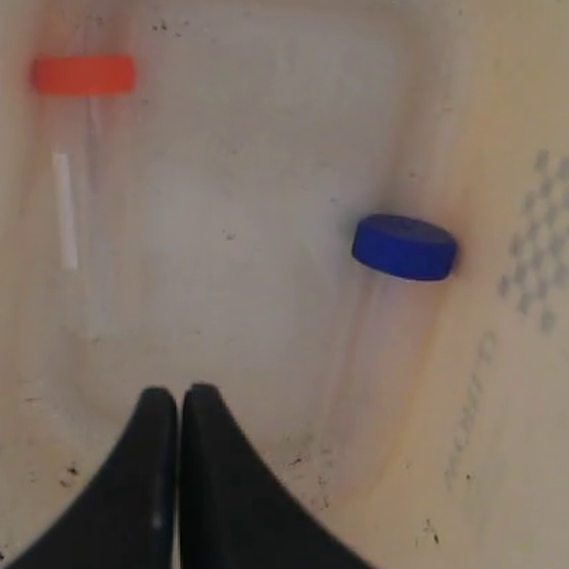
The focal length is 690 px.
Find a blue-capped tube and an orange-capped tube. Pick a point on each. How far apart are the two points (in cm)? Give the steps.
Blue-capped tube: at (406, 244), depth ~ 23.5 cm
Orange-capped tube: at (83, 75), depth ~ 23.3 cm
Gap in the image plane ~ 12.2 cm
Depth gap = 23.5 - 23.3 = 0.2 cm
Total distance = sqrt(gap in the image plane**2 + depth gap**2) = sqrt(12.2**2 + 0.2**2) = 12.2 cm
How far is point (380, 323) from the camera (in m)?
0.269
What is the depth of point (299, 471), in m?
0.289
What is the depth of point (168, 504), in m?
0.084
